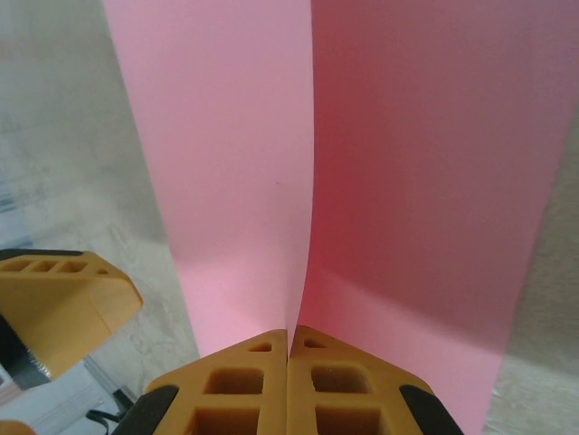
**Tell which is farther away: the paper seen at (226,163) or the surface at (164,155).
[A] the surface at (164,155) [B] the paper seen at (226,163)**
A

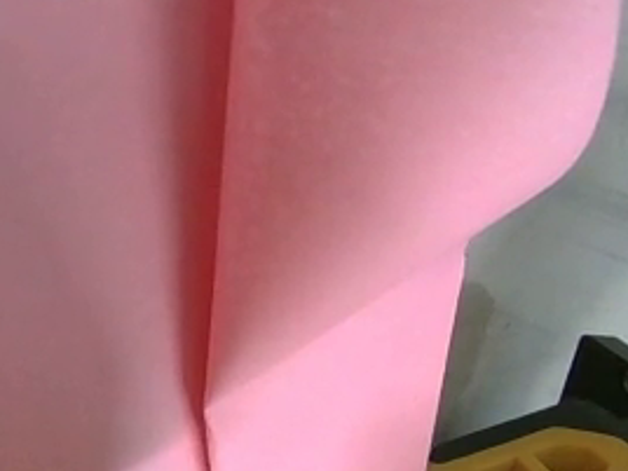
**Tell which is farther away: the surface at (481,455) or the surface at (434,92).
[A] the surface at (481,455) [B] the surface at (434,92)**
A

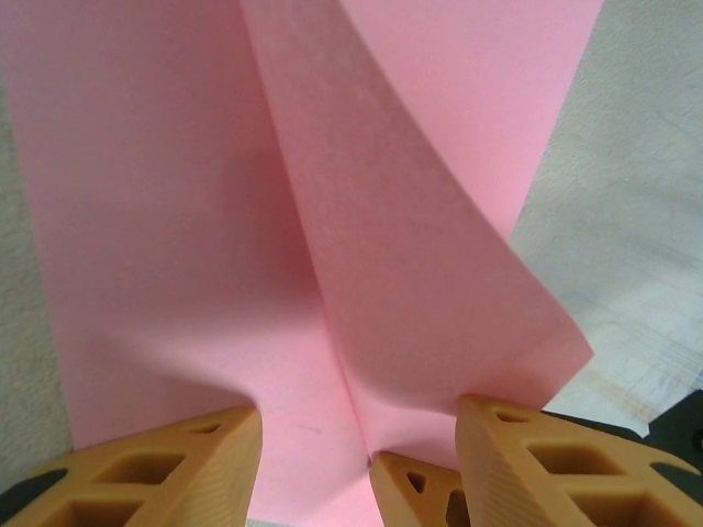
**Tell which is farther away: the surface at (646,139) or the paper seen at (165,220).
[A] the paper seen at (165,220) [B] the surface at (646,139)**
B

